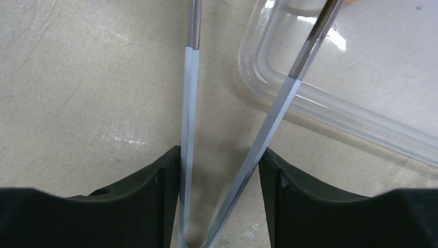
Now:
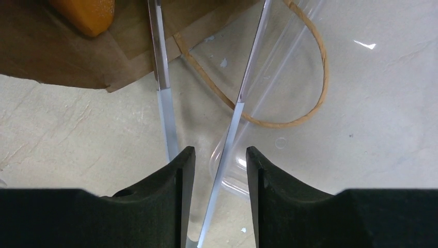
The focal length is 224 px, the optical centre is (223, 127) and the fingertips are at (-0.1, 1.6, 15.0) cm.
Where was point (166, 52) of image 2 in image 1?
out of view
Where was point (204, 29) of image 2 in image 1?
out of view
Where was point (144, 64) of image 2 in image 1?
out of view
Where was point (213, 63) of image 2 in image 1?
out of view
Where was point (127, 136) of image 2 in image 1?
[116, 45]
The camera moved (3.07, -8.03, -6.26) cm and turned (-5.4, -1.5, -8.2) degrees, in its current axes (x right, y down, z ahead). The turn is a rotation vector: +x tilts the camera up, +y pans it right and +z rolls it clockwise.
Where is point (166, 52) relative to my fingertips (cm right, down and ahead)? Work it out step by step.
Same point in image 1: out of view, so can't triangulate
Depth by eye ≈ 16.9 cm
Right of the camera = (x - centre x) * depth / focal length = (166 - 223) * 16.9 / 224 = -4.3 cm
Down from the camera = (y - centre y) * depth / focal length = (52 - 127) * 16.9 / 224 = -5.7 cm
Offset = (right, down, depth) - fingertips = (-4.3, -5.7, 16.9) - (-0.1, 1.6, 15.0) = (-4.2, -7.3, 1.9) cm
Would closing now pinch that exact spot? no
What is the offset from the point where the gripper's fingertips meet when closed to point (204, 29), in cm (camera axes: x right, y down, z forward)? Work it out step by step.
Same point in image 1: out of view, so can't triangulate
Depth by eye ≈ 17.0 cm
Right of the camera = (x - centre x) * depth / focal length = (204 - 223) * 17.0 / 224 = -1.4 cm
Down from the camera = (y - centre y) * depth / focal length = (29 - 127) * 17.0 / 224 = -7.4 cm
Offset = (right, down, depth) - fingertips = (-1.4, -7.4, 17.0) - (-0.1, 1.6, 15.0) = (-1.3, -9.0, 2.0) cm
Would closing now pinch that exact spot? no
